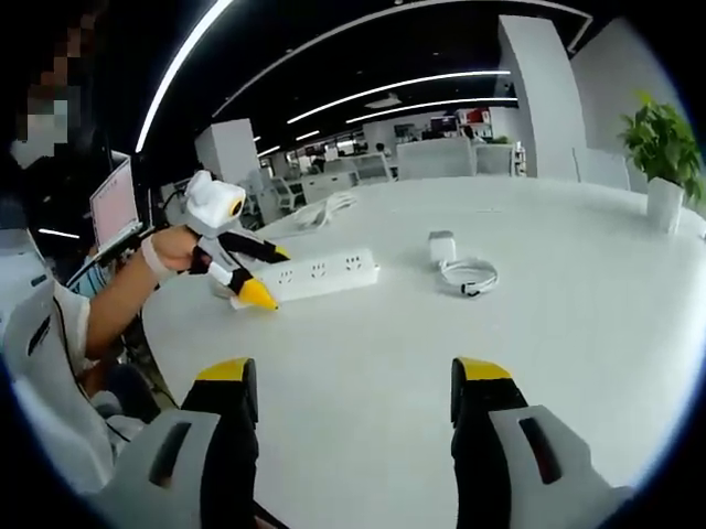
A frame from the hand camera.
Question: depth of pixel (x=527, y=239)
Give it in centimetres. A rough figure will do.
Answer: Roughly 30 cm from the viewpoint.

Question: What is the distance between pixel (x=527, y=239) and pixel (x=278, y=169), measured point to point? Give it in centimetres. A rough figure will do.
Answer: Around 569 cm.

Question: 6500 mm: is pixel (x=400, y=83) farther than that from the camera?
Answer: Nope

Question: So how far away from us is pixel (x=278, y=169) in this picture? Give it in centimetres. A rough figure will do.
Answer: It's roughly 511 cm from the lens.

